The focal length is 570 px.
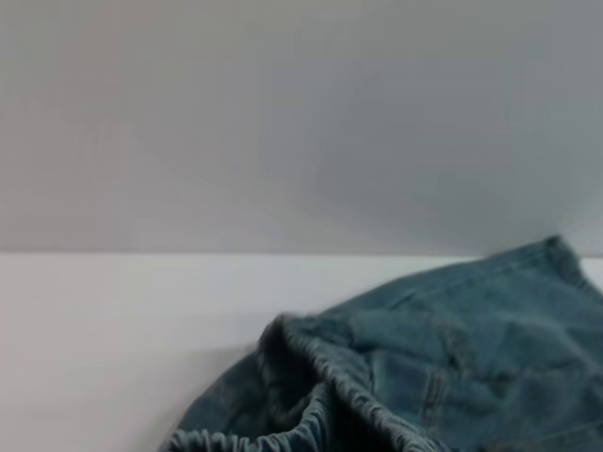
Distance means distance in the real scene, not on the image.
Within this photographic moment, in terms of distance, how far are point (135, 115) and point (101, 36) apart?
46 mm

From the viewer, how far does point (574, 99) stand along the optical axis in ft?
1.41

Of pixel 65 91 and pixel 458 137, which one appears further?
pixel 458 137

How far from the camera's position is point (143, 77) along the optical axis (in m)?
0.30

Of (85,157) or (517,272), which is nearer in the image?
(85,157)

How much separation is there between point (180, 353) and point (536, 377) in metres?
0.24

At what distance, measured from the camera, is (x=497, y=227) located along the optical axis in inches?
19.68

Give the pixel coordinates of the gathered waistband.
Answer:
(311, 376)

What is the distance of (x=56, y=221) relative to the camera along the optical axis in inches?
13.40

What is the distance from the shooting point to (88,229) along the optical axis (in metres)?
0.35

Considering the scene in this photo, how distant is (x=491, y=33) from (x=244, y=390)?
263 mm

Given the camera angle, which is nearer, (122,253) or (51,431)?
(51,431)

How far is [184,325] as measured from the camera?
342 millimetres

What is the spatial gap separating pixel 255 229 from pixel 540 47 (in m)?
0.23

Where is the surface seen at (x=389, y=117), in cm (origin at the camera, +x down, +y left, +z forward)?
(-7.3, -6.2, 37.6)

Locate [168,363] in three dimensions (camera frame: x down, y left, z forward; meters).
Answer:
(0.074, 0.070, 0.316)

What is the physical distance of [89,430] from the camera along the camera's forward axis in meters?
0.27

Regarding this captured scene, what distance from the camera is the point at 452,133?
1.334 ft
